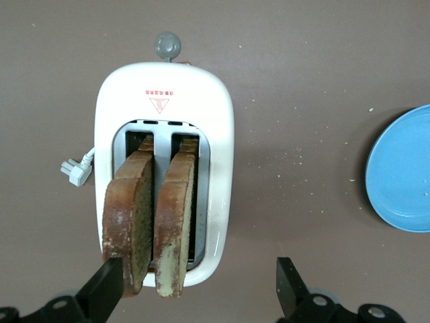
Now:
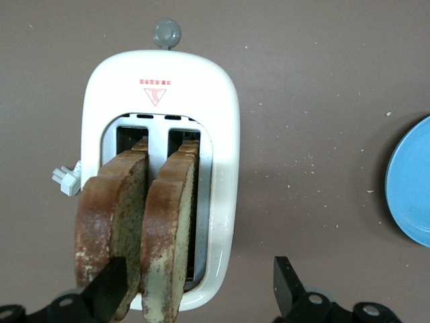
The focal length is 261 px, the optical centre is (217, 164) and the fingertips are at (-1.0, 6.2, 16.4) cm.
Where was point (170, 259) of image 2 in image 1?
[178, 247]
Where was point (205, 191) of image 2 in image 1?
[204, 186]
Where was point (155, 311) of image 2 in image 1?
[166, 286]
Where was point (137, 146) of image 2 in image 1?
[143, 146]
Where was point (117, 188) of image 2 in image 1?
[133, 189]
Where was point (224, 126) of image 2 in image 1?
[220, 131]
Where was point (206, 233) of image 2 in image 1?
[205, 222]
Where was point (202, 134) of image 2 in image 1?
[201, 137]
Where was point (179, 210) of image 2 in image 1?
[184, 207]
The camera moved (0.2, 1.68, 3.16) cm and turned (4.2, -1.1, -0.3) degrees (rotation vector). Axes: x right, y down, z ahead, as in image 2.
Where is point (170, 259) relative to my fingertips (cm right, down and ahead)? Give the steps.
Match in image 1: (178, 247)
Lens distortion: small
Without the rotation = (178, 247) rotated by (-4.2, 1.1, 0.3) degrees = (182, 268)
Parallax in x = 182 − 170 = 12 px
Pixels from centre = 182 − 217 = -35 px
Depth = (focal length × move right − pixels from centre × move ahead) ÷ parallax = (261 × 0.2 − (-35) × 3.16) ÷ 12 = (52.2 − (-110.6)) ÷ 12 = 162.8 ÷ 12 = 13.6 cm
Right of the camera = (x − centre x) × depth ÷ focal length = (170 − 217) × 13.6 ÷ 261 = -2.4 cm
Down from the camera = (y − centre y) × depth ÷ focal length = (259 − 164) × 13.6 ÷ 261 = 5.0 cm
Offset = (right, down, depth) − fingertips = (-2.4, 5.0, 13.6) − (-1.0, 6.2, 16.4) = (-1.4, -1.2, -2.8) cm
Between the fingers? maybe
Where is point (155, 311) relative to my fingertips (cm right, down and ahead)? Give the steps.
Match in image 1: (166, 286)
Lens distortion: small
Without the rotation = (166, 286) rotated by (-4.2, 1.1, 0.3) degrees = (169, 309)
Parallax in x = 169 − 155 = 14 px
Pixels from centre = 169 − 217 = -48 px
Depth = (focal length × move right − pixels from centre × move ahead) ÷ parallax = (261 × 0.2 − (-48) × 3.16) ÷ 14 = (52.2 − (-151.68)) ÷ 14 = 203.88 ÷ 14 = 14.6 cm
Right of the camera = (x − centre x) × depth ÷ focal length = (155 − 217) × 14.6 ÷ 261 = -3.5 cm
Down from the camera = (y − centre y) × depth ÷ focal length = (311 − 164) × 14.6 ÷ 261 = 8.2 cm
Offset = (right, down, depth) − fingertips = (-3.5, 8.2, 14.6) − (-1.0, 6.2, 16.4) = (-2.5, 2.0, -1.8) cm
Between the fingers? no
